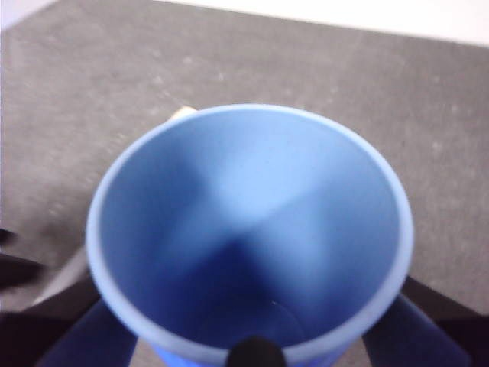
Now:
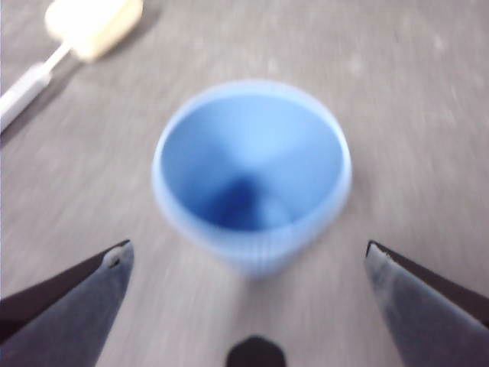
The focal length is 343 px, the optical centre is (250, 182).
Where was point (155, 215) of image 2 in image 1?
hidden
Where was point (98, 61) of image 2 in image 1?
hidden
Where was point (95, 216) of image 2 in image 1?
hidden
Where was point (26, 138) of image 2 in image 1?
hidden
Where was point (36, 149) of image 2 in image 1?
hidden
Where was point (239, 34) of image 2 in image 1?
hidden
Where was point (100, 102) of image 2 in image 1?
hidden
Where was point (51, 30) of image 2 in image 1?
hidden
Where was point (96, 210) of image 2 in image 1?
hidden
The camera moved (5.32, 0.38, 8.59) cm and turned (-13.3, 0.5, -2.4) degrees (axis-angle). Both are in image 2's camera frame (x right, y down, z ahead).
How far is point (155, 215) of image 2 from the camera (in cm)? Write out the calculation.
Match in image 1: hidden, so can't triangulate
Estimated depth ≈ 25.0 cm
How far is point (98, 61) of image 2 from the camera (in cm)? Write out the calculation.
Match in image 1: hidden, so can't triangulate
Estimated depth ≈ 31.9 cm
